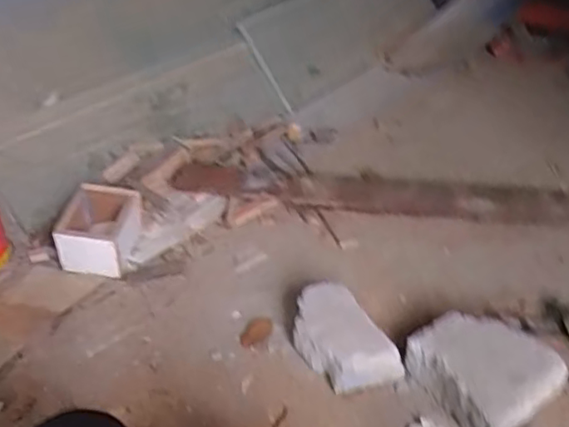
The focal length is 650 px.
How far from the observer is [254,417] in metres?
0.97

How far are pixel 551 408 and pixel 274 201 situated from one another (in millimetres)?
721

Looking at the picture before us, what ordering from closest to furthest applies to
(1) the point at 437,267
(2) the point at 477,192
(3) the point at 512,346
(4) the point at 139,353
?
(3) the point at 512,346 → (4) the point at 139,353 → (1) the point at 437,267 → (2) the point at 477,192

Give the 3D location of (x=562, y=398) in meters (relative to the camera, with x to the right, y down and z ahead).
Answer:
(0.426, 0.284, 0.986)

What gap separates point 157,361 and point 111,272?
25.2 centimetres

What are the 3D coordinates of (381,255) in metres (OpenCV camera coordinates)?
(0.196, 0.086, 1.320)

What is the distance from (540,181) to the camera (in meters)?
1.53

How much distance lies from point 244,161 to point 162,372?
0.79 m

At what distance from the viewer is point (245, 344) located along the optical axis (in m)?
1.13

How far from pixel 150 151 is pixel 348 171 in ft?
1.69

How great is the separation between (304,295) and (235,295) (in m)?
0.17

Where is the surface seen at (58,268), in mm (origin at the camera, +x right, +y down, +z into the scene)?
(-467, 114, 1320)

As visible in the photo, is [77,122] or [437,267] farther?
[77,122]

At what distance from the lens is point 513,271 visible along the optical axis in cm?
126.9

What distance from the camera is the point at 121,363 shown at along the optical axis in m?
1.09

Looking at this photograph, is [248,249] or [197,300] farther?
[248,249]

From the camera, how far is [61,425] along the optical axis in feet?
1.72

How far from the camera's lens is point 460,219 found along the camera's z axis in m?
1.38

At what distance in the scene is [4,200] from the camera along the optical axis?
1.39m

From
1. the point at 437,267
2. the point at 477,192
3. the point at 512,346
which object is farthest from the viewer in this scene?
the point at 477,192

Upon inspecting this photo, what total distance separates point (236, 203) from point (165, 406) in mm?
566

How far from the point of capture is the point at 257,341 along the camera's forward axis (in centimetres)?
112.9

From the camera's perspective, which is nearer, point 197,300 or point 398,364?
point 398,364
